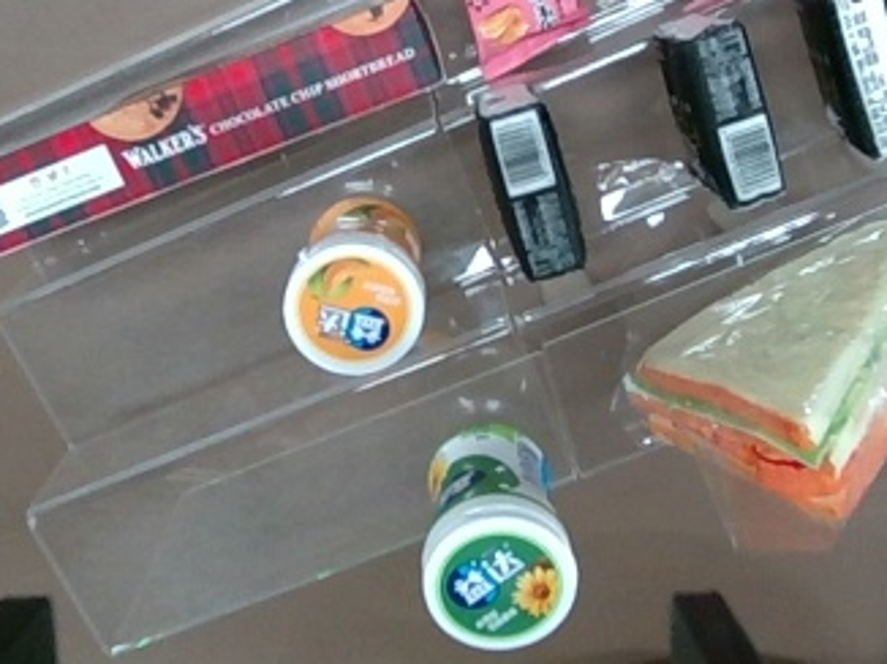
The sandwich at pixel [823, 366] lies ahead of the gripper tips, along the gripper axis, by 19.1 centimetres.
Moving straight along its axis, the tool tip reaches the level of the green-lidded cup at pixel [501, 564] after 20.5 centimetres.
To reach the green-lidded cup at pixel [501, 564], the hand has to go right.
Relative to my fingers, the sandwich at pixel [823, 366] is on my right.
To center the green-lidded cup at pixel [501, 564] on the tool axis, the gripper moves 3.1 centimetres to the right and 8.7 centimetres down.
